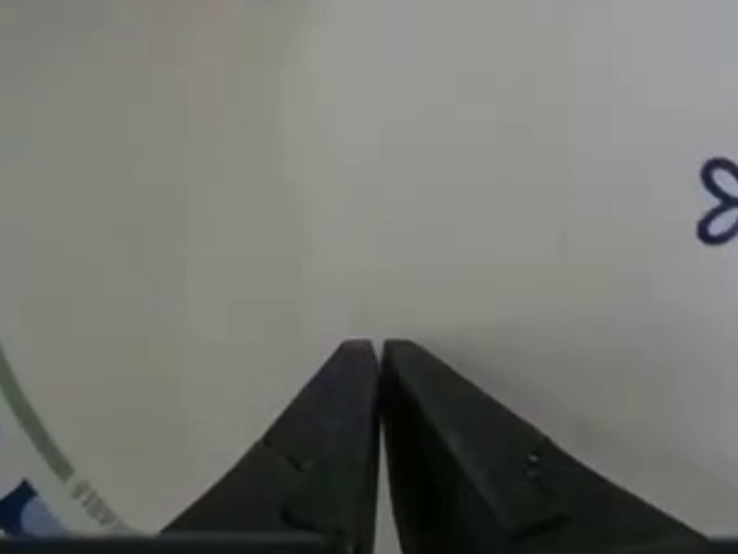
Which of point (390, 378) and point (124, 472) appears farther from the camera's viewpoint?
point (124, 472)

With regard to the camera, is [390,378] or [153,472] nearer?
[390,378]

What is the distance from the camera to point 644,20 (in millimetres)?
108

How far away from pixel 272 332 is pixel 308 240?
16 millimetres

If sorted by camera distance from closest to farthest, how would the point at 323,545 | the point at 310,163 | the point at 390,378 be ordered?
the point at 323,545, the point at 390,378, the point at 310,163

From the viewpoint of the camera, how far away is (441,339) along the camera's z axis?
119mm

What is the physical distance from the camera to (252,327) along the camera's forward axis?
123mm

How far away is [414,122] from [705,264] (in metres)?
0.045

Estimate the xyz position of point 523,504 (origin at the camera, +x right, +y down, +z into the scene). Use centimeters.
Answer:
(1.2, 1.8, 6.4)

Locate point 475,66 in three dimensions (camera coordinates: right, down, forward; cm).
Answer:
(1.5, -3.0, 11.2)

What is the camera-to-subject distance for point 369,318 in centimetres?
12.0

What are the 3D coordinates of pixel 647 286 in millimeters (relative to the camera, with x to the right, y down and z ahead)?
(39, 1, 114)

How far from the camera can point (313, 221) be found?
0.119 meters

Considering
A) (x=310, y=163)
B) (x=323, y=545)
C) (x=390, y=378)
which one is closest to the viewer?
(x=323, y=545)

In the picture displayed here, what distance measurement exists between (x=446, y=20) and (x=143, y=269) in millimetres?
59

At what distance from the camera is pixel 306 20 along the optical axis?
11.2cm

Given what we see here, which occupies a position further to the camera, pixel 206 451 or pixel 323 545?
pixel 206 451

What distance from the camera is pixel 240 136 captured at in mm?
117

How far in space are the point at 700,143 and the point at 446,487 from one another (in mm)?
64

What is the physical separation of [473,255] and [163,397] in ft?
0.176

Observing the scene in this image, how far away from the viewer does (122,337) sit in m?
0.123

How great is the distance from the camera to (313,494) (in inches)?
2.54
